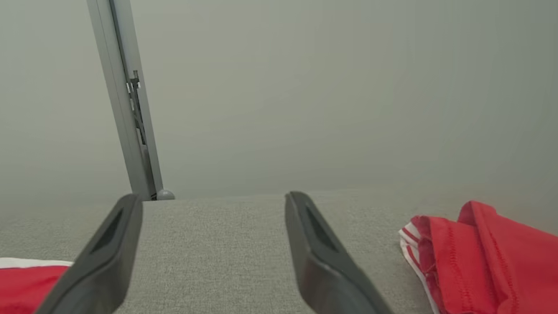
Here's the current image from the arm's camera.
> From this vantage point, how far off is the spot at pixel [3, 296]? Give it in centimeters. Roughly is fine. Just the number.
22
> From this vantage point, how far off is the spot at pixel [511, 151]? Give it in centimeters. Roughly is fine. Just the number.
78
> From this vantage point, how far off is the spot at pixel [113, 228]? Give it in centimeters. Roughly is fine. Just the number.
8
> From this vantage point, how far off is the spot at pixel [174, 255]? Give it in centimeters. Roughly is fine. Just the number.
33
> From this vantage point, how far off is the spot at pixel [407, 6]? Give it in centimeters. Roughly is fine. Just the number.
66
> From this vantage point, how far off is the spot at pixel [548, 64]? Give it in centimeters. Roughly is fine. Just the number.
72
